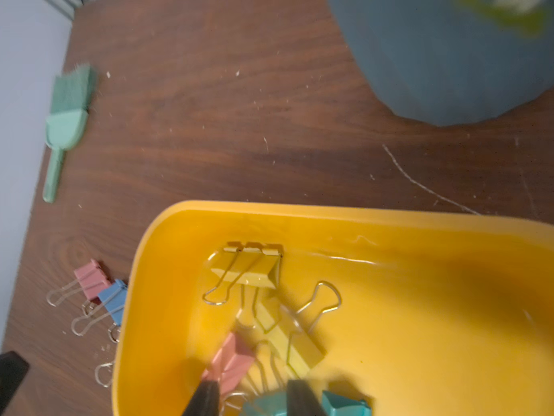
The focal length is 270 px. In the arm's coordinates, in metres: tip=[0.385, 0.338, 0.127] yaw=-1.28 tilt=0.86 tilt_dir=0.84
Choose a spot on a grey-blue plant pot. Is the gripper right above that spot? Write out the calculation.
Grey-blue plant pot: pixel (451, 69)
Going straight down, the gripper lands at: (314, 362)
Error right in the picture: about 0.077 m
Error up in the picture: about 0.113 m
Picture right, in the arm's axes = (cos(yaw), sin(yaw)) = (cos(-1.28), sin(-1.28)) = (0.287, -0.958)
Picture up, in the arm's axes = (-sin(yaw), cos(yaw)) = (0.958, 0.287)
Move = error right * picture right + error up * picture up = 0.077 * (0.287, -0.958) + 0.113 * (0.958, 0.287) = (0.130, -0.041) m
Target = tip + move = (0.385, 0.338) + (0.130, -0.041) = (0.515, 0.297) m
Length of the move = sqrt(0.130^2 + (-0.041)^2) = 0.136 m
Lined up (within 0.02 m)? 0.136 >= 0.02, so no
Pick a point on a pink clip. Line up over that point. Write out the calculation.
Pink clip: pixel (232, 362)
Going straight down, the gripper lands at: (314, 362)
Error right in the picture: about -0.059 m
Error up in the picture: about -0.004 m
Picture right, in the arm's axes = (cos(yaw), sin(yaw)) = (cos(-1.28), sin(-1.28)) = (0.287, -0.958)
Picture up, in the arm's axes = (-sin(yaw), cos(yaw)) = (0.958, 0.287)
Move = error right * picture right + error up * picture up = -0.059 * (0.287, -0.958) + (-0.004) * (0.958, 0.287) = (-0.021, 0.055) m
Target = tip + move = (0.385, 0.338) + (-0.021, 0.055) = (0.364, 0.393) m
Length of the move = sqrt((-0.021)^2 + 0.055^2) = 0.059 m
Lined up before moving (within 0.02 m)? 0.059 >= 0.02, so no
